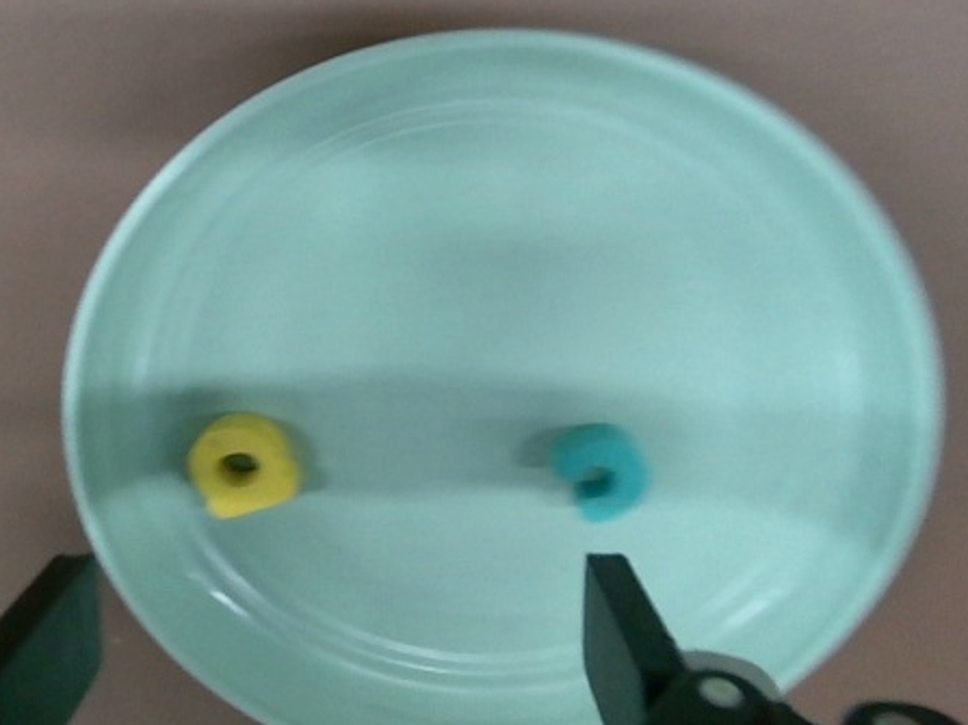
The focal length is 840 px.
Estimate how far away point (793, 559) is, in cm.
20.9
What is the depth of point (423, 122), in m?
0.181
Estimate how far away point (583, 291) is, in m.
0.198
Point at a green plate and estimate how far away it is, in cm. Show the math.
Pixel: (455, 247)
Edge pixels: (66, 398), (938, 398)
Span in the image = 938 - 66 = 872 px
Physical span ~ 19.4 cm
Depth = focal length * physical span / span in the image = 840 * 19.4 / 872 = 18.7 cm
